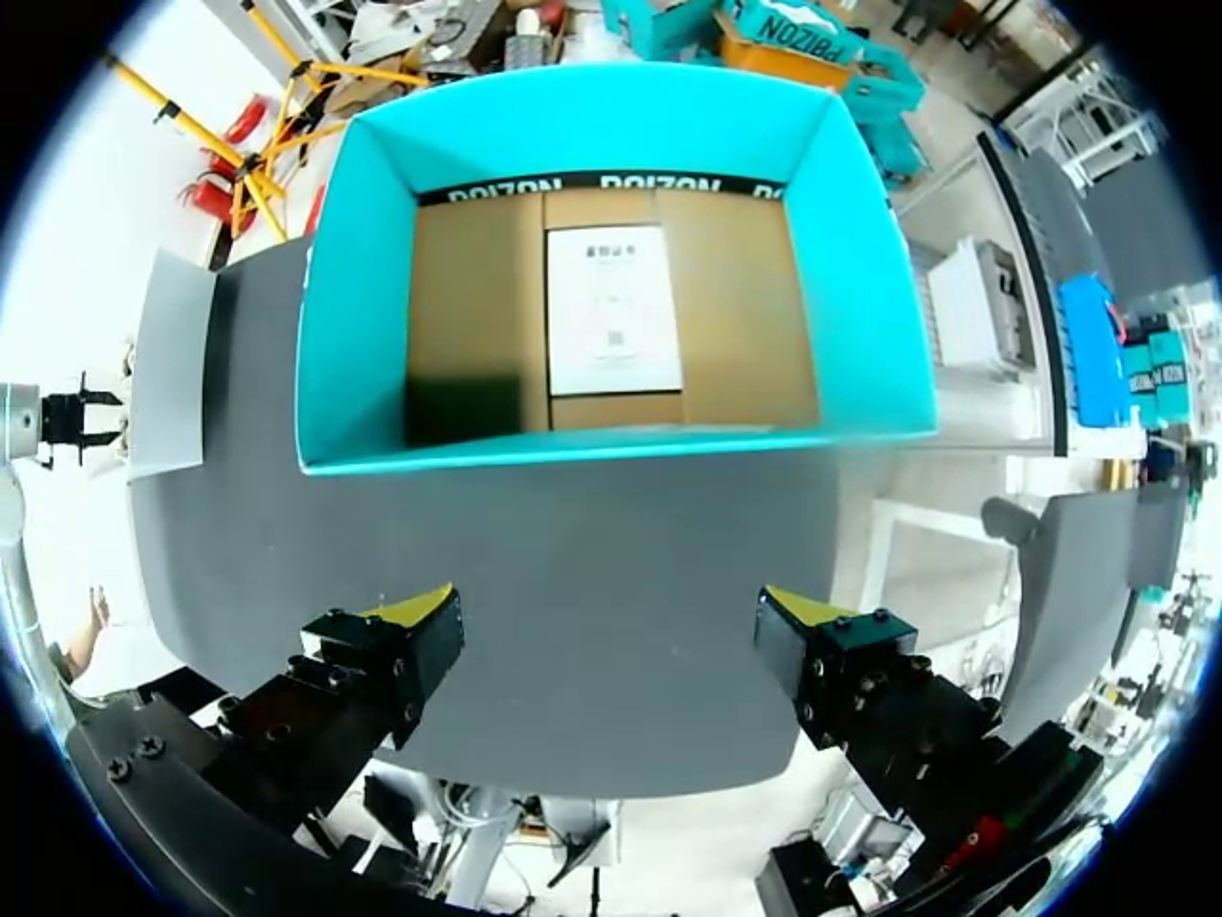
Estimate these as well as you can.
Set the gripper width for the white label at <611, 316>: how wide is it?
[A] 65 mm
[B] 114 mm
B
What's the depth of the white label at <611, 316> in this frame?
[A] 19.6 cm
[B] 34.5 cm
B
